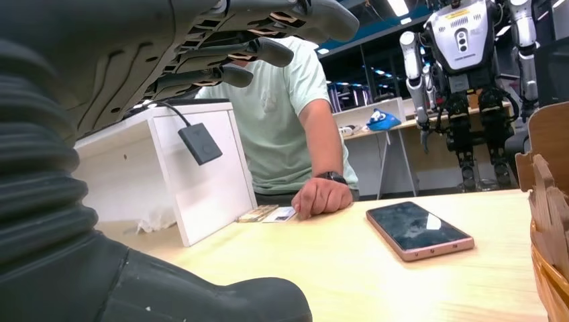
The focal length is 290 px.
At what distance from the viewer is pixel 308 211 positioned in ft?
1.75

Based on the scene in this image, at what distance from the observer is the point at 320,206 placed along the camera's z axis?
535 mm

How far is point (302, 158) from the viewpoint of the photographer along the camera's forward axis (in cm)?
97.0
